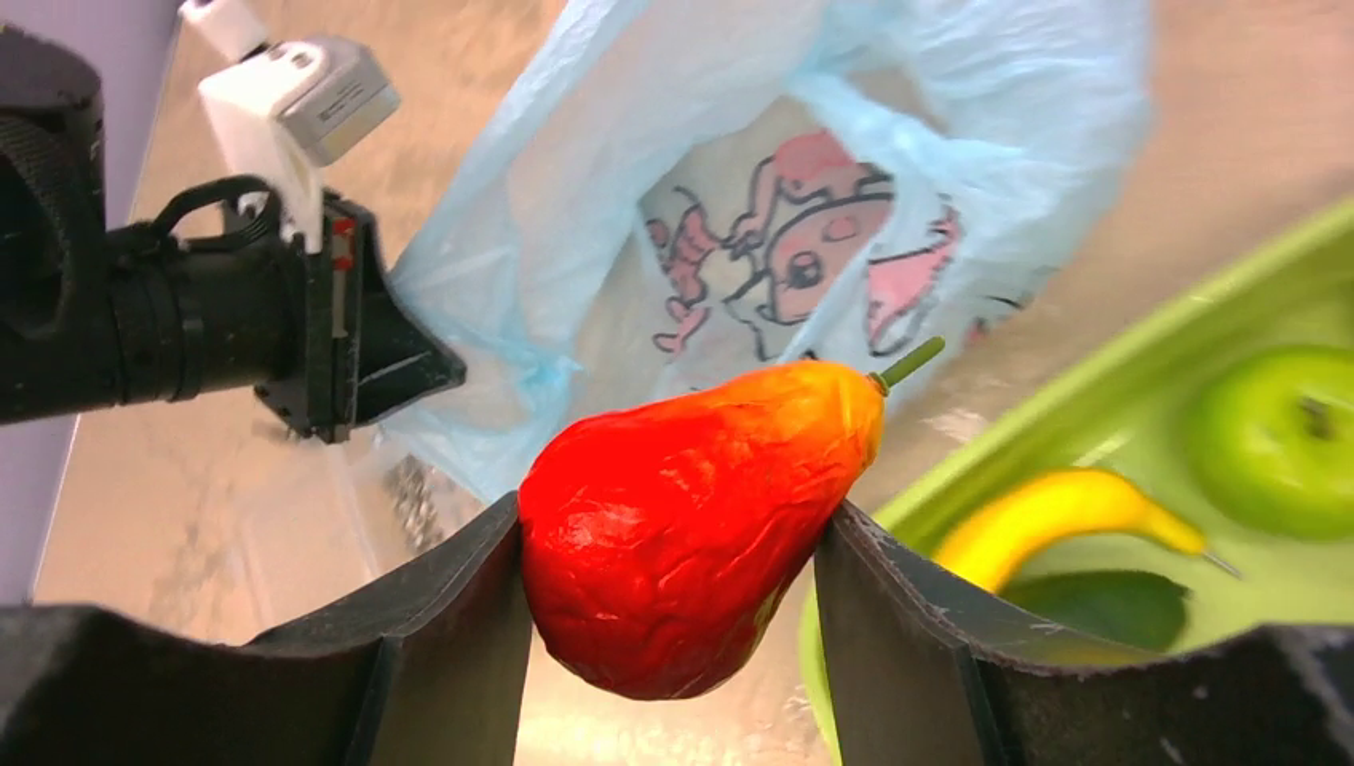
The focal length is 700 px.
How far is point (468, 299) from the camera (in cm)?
35.6
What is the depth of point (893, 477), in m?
0.375
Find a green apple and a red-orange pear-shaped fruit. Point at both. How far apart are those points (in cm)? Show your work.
Green apple: pixel (1278, 439), depth ≈ 26.2 cm
Red-orange pear-shaped fruit: pixel (703, 463), depth ≈ 11.6 cm
Difference in the image plane ≈ 22.3 cm
Depth difference = 26.2 - 11.6 = 14.6 cm
Straight-line distance = sqrt(difference in the image plane^2 + depth difference^2) = sqrt(22.3^2 + 14.6^2) = 26.7 cm
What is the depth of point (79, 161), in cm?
19.0
